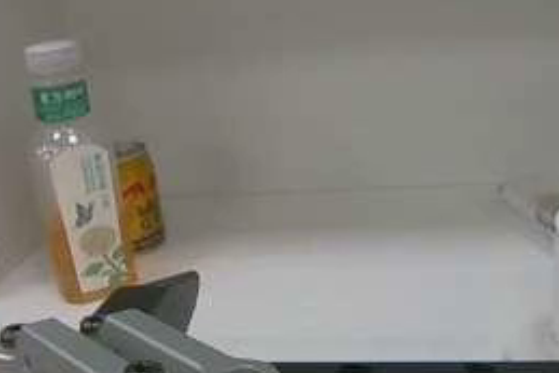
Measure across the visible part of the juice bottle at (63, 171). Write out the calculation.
Physical size ≈ 5.4 cm
Edge pixels: (38, 176), (111, 164)
Size in the image = √((111 − 38)² + (176 − 164)²) = 74 px
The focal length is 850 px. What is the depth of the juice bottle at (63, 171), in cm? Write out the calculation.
Distance = focal length × physical size ÷ size in the image = 850 × 5.4 ÷ 74 = 62.0 cm
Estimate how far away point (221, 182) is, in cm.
87.2
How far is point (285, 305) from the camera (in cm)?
63.4
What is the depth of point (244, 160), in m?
0.86
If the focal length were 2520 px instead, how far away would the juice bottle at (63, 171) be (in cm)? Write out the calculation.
Distance = focal length × physical size ÷ size in the image = 2520 × 5.4 ÷ 74 = 183.9 cm
